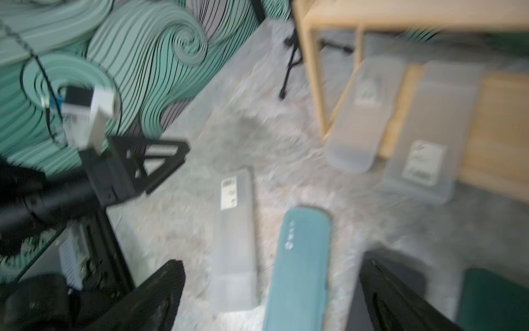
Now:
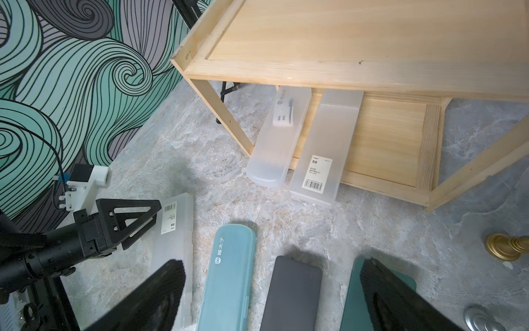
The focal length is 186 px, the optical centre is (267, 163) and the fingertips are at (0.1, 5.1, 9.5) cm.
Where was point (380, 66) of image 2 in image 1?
out of view
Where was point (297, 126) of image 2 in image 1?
[387, 108]
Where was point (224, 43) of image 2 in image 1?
out of view
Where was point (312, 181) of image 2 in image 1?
[417, 170]
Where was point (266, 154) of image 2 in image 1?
[347, 135]
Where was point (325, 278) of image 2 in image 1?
[426, 285]
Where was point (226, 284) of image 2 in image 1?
[299, 272]
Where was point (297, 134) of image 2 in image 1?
[387, 117]
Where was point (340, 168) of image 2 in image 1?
[453, 159]
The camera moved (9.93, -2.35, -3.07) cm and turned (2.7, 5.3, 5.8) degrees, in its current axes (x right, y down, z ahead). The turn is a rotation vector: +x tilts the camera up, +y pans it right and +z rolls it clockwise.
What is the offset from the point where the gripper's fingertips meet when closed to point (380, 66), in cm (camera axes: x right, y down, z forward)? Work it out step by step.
In image 1: out of view, so can't triangulate
Depth by eye: about 13.0 cm
Right of the camera: about 7.9 cm
Down from the camera: about -6.3 cm
From the fingertips = (right, down, depth) - fingertips = (7.9, -6.3, 13.0) - (0.1, 5.1, 9.5) = (7.8, -11.4, 3.5) cm
Between the fingers? no
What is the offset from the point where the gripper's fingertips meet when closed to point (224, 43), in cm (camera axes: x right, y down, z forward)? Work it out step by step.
In image 1: out of view, so can't triangulate
Depth by eye: about 19.9 cm
Right of the camera: about -4.7 cm
Down from the camera: about -12.0 cm
From the fingertips = (right, down, depth) - fingertips = (-4.7, -12.0, 19.9) - (0.1, 5.1, 9.5) = (-4.8, -17.1, 10.4) cm
Between the fingers? no
